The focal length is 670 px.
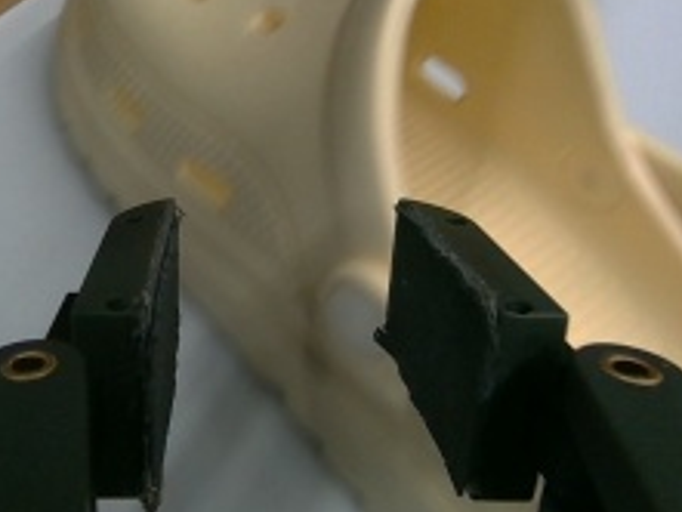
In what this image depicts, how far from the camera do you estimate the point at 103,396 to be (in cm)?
7.1

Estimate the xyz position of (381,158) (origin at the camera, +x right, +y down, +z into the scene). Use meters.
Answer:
(0.007, -0.018, 0.122)

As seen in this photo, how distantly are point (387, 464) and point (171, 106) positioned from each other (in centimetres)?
10.1

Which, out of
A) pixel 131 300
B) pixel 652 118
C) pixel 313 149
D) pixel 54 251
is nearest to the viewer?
pixel 131 300

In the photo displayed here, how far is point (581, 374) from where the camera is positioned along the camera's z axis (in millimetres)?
73

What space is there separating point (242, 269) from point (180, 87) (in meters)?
0.048

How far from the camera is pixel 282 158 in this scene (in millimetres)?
153

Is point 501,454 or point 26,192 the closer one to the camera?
point 501,454

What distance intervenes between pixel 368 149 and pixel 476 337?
2.10 inches

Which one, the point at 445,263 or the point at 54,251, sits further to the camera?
the point at 54,251

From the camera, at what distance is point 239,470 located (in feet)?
0.563

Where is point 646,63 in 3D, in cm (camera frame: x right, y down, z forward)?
(12.7, -8.2, 30.2)

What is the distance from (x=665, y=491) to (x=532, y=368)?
0.80 inches

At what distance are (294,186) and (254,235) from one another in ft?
0.059

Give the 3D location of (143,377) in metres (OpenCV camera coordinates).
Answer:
(-0.021, 0.013, 0.071)

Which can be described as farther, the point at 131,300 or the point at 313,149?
the point at 313,149

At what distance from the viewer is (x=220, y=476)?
0.170 m

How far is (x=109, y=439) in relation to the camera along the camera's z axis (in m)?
0.072

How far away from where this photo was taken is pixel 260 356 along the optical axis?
178mm

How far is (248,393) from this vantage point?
7.17 inches

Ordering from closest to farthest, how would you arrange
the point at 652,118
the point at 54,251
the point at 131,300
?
1. the point at 131,300
2. the point at 54,251
3. the point at 652,118

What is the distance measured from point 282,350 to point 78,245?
70 millimetres

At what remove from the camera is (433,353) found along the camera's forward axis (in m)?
0.090
